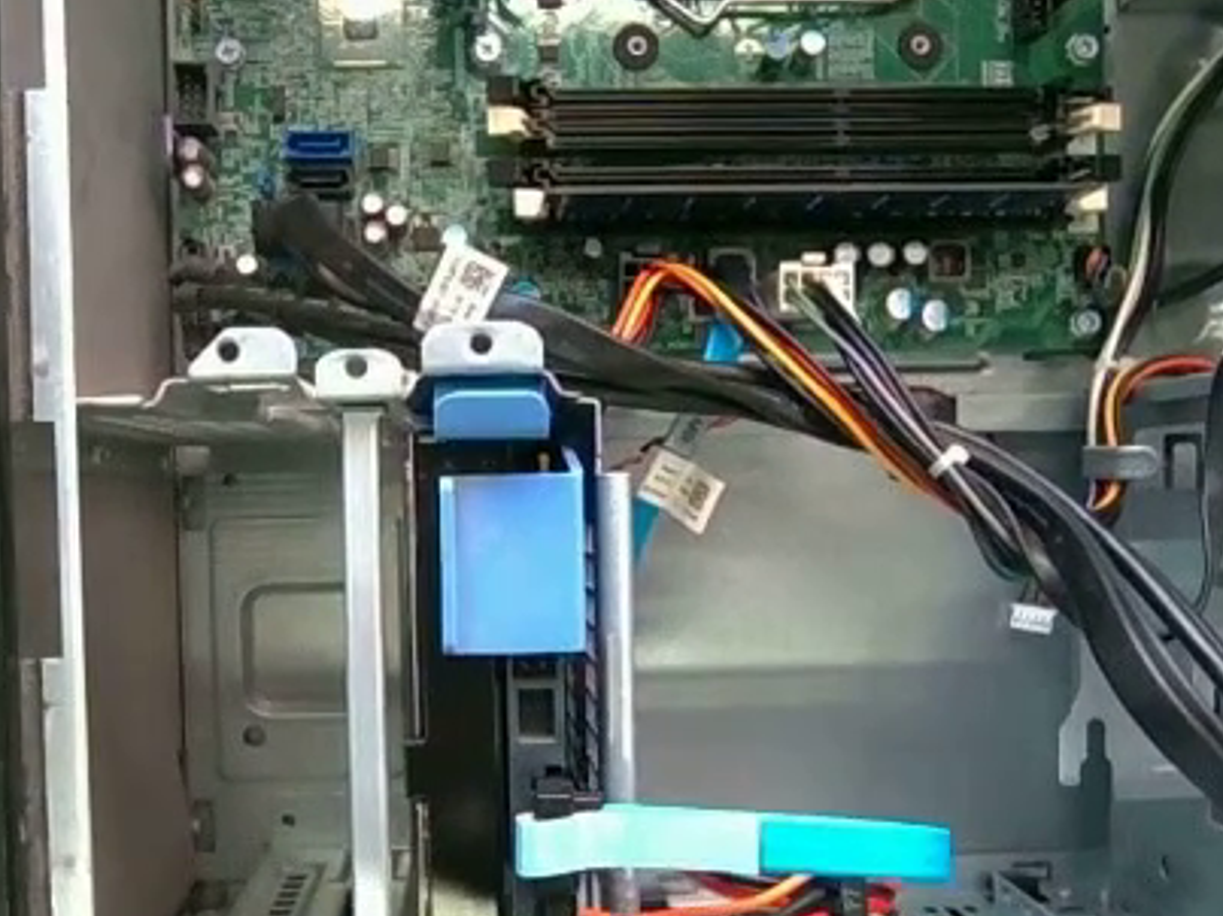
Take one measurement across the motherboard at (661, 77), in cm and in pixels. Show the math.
Actual size ≈ 24.4 cm
Endpoints: (174, 77), (1103, 77)
Apparent size = 1103 − 174 = 929 px
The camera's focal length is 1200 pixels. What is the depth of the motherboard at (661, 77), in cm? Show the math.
Depth = focal length × actual size / apparent size = 1200 × 24.4 / 929 = 31.5 cm
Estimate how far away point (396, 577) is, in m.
0.18
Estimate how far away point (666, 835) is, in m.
0.18
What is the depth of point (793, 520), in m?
0.34
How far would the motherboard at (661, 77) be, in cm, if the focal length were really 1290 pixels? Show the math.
Depth = focal length × actual size / apparent size = 1290 × 24.4 / 929 = 33.9 cm
